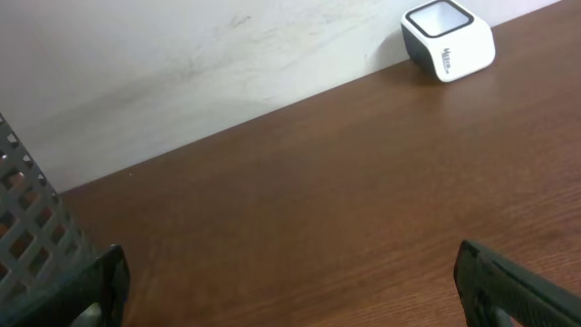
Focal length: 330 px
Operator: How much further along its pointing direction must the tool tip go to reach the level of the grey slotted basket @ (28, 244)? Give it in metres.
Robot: 0.147 metres
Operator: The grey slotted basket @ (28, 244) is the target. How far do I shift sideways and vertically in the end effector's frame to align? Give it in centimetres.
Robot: 23.1 centimetres left; 13.2 centimetres down
